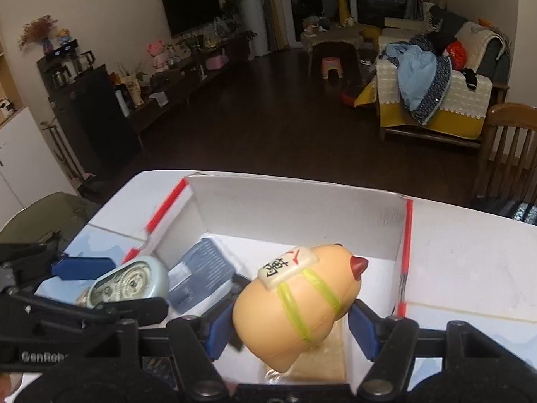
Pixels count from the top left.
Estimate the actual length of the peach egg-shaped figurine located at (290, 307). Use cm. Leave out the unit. 6.5
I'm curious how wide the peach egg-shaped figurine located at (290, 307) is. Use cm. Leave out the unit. 4.2
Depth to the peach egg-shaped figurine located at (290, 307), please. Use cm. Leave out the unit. 11.9
